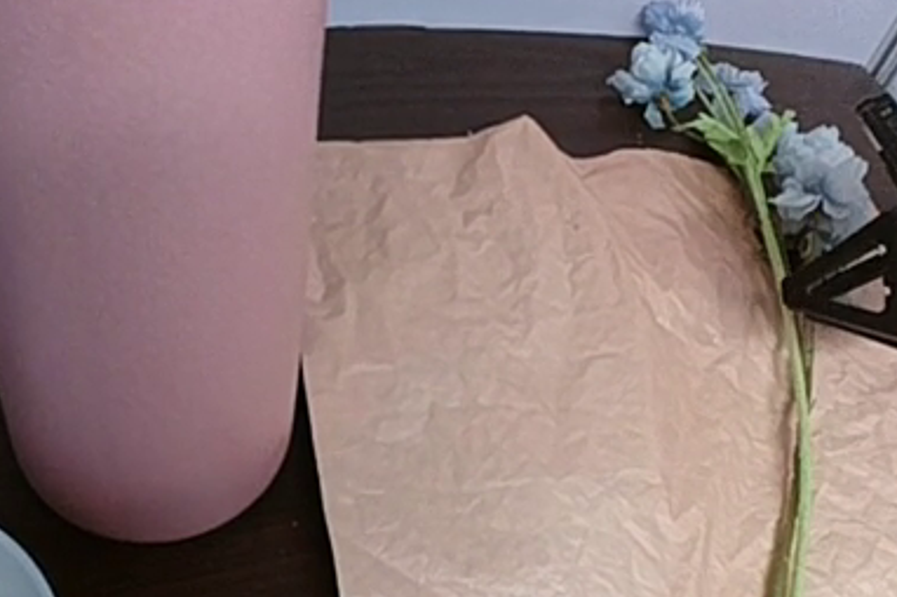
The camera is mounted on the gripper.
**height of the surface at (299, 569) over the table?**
Roughly 0.000 metres

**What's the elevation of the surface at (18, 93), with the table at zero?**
Roughly 0.209 metres

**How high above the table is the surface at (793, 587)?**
Roughly 0.000 metres

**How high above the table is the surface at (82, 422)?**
Roughly 0.094 metres

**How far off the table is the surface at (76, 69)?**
Roughly 0.217 metres

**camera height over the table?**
Roughly 0.308 metres

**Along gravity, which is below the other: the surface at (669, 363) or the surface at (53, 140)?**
The surface at (669, 363)

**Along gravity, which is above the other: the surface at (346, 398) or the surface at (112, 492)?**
The surface at (112, 492)

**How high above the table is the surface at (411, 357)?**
Roughly 0.021 metres

